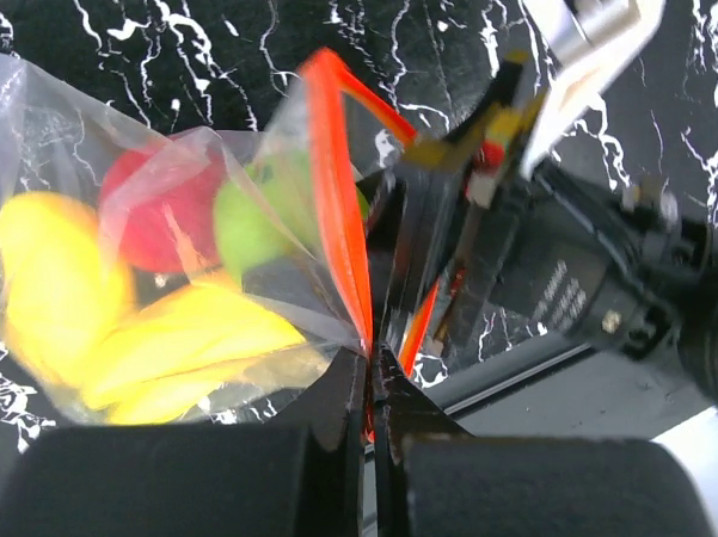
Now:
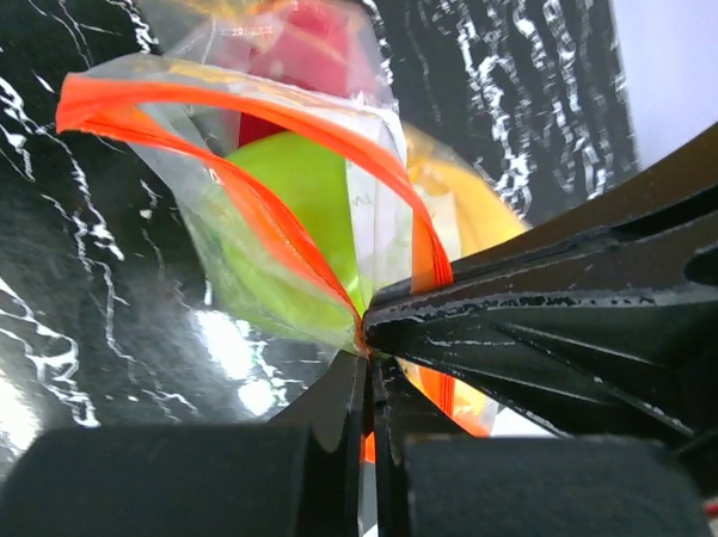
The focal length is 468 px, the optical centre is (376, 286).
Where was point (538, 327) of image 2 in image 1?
moved
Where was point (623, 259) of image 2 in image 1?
moved
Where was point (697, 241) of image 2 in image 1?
moved
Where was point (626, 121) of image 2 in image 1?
out of view
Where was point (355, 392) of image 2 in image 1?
on the gripper
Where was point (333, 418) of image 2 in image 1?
on the gripper
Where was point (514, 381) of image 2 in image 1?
moved
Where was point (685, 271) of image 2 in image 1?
moved
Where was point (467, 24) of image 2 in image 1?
out of view
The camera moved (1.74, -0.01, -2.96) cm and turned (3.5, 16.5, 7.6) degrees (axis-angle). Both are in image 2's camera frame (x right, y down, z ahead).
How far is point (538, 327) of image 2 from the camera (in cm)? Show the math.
Same point in image 1: it moved, so can't triangulate
Estimated depth ≈ 10.6 cm
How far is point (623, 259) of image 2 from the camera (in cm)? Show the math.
Same point in image 1: it moved, so can't triangulate
Estimated depth ≈ 9.1 cm
